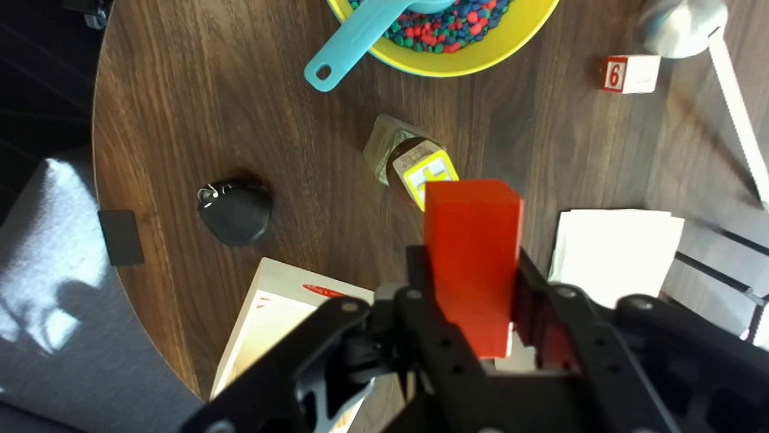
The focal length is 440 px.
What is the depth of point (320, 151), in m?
0.39
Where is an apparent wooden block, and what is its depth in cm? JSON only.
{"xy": [631, 74], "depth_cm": 38.4}
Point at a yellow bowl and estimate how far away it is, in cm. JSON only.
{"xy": [524, 18], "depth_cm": 31.2}
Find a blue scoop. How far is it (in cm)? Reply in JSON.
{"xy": [358, 33], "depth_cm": 27.8}
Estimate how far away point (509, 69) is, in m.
0.39
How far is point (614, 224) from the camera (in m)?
0.47
